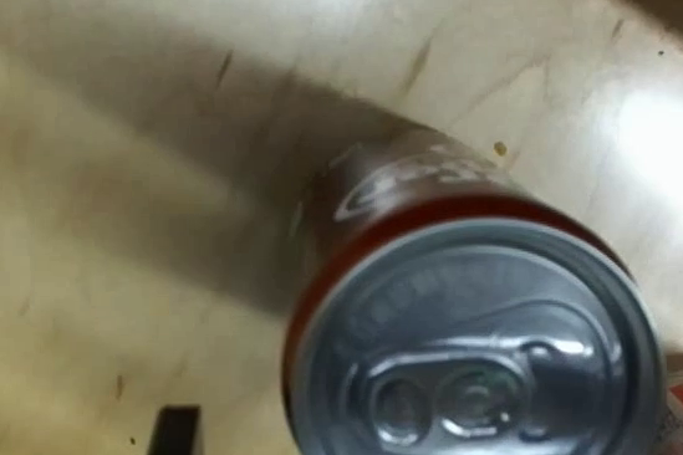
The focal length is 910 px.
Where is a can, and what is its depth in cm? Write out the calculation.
Position in the image: (470, 368)
Edge pixels: (288, 328), (660, 367)
Apparent size = √((660 - 288)² + (367 - 328)²) = 374 px
True size ≈ 5.6 cm
Depth = focal length × true size / apparent size = 910 × 5.6 / 374 = 13.6 cm
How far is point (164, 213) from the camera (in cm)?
23.3
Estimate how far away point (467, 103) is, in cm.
22.1
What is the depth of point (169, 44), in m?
0.22
